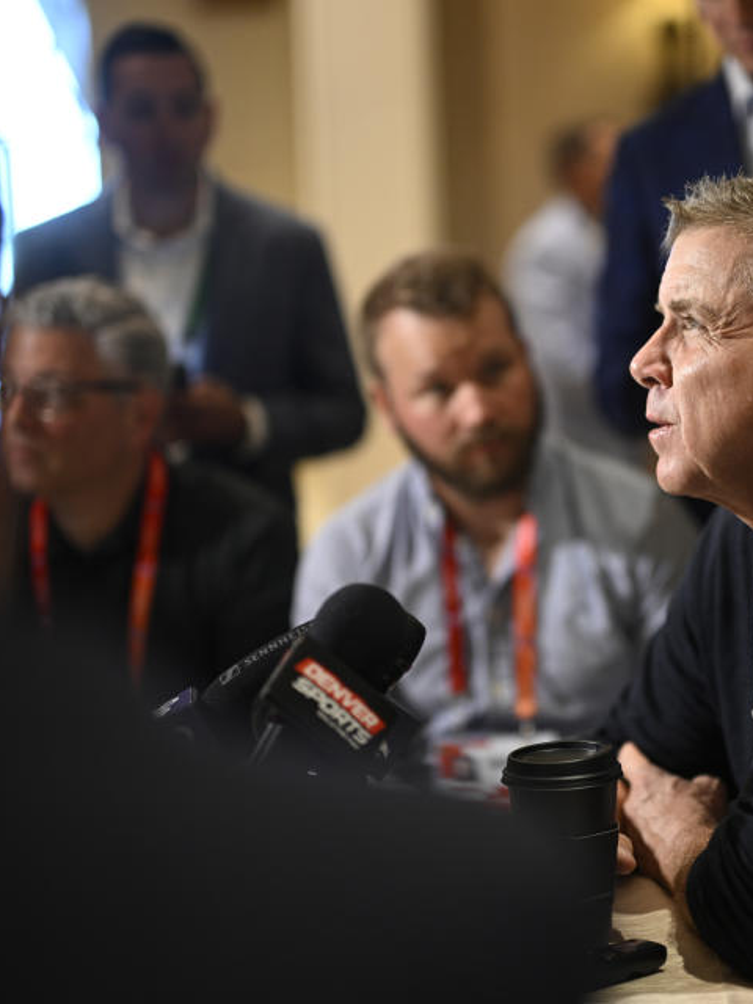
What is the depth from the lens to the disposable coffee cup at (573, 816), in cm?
137.2
